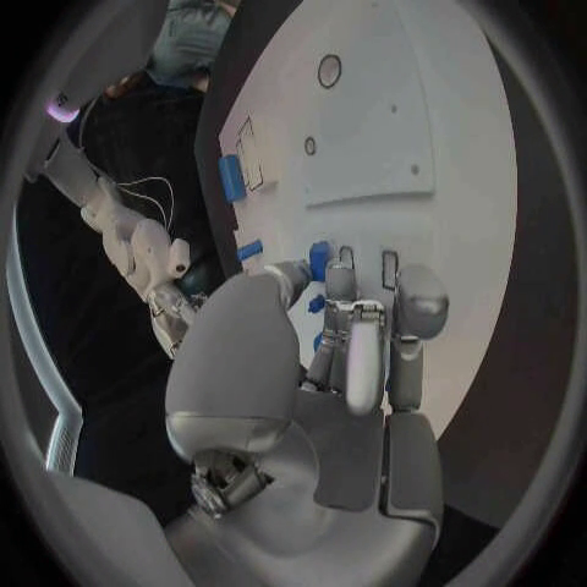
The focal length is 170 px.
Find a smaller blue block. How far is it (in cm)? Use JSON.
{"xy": [229, 165], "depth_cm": 21.8}
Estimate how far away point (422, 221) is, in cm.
8.3
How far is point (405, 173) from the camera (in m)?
0.074
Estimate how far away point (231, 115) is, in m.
0.205
